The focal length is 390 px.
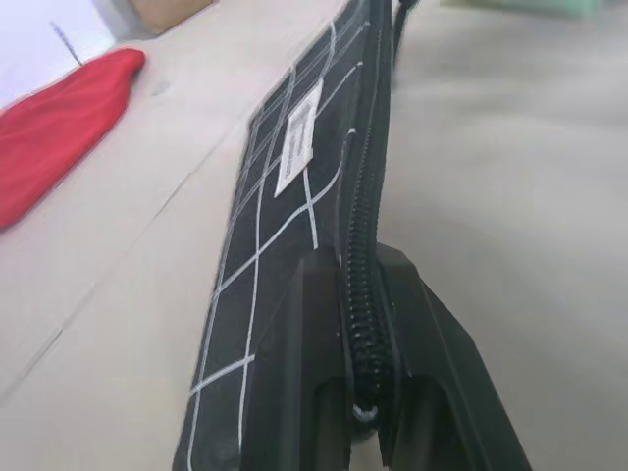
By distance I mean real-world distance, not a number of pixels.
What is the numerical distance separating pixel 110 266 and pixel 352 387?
241 millimetres

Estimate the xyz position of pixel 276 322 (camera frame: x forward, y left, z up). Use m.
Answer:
(0.068, 0.007, -0.015)

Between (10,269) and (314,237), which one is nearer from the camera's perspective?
(314,237)

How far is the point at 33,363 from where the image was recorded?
0.712 feet

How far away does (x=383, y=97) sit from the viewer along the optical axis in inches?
4.22

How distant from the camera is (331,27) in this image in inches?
7.29

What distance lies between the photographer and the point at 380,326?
0.209 ft

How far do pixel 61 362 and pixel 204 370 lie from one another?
131mm

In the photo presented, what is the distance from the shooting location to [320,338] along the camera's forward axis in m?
0.062

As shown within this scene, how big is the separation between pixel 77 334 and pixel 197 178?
0.127 m

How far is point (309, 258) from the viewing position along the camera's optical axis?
0.075m

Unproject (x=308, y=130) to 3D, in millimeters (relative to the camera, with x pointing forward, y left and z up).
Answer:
(148, 3, 40)

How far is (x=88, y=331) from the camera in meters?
0.219

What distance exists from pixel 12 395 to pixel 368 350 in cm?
23.8

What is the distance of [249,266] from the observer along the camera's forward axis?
140 millimetres

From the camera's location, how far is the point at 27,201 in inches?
13.67

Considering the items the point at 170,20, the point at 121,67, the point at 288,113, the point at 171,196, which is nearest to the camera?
the point at 288,113

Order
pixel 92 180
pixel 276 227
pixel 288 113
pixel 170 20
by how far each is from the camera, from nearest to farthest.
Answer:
pixel 276 227 < pixel 288 113 < pixel 92 180 < pixel 170 20

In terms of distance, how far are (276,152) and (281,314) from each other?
11.6 centimetres

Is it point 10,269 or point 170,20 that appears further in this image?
point 170,20

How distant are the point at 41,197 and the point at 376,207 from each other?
15.48 inches

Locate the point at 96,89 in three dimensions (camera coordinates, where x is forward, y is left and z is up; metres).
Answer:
(0.439, 0.255, 0.168)
